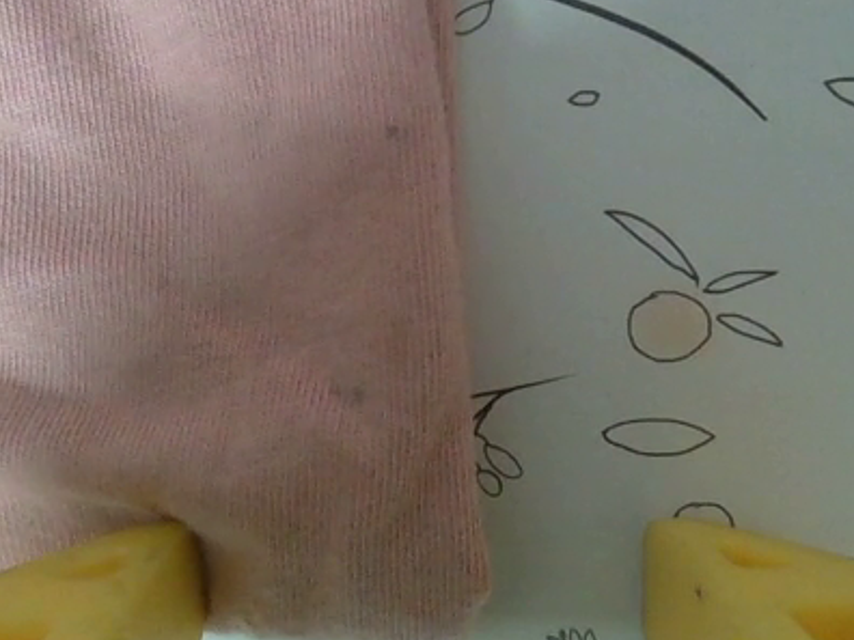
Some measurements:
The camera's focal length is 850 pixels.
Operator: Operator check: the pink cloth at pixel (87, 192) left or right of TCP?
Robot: left
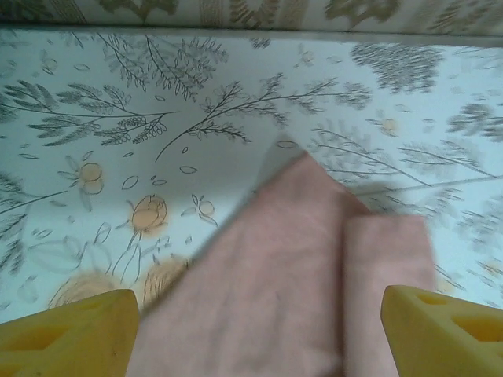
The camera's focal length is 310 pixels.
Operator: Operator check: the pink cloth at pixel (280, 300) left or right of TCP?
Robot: right
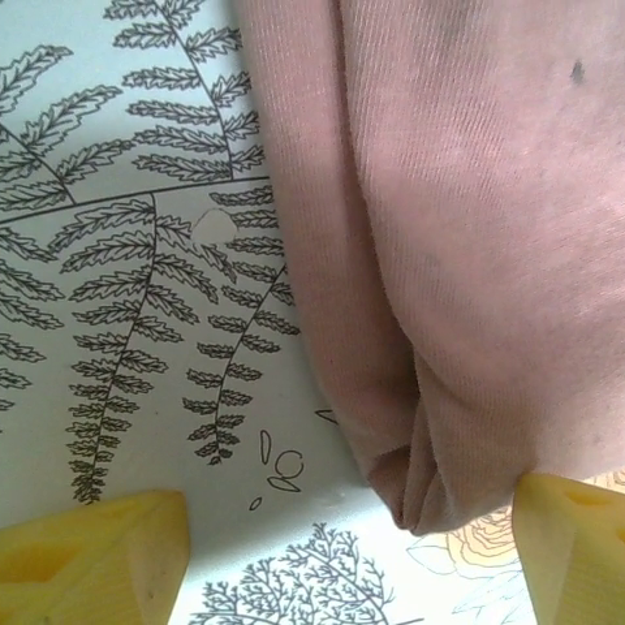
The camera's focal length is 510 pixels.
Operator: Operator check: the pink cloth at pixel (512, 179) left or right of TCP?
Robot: right
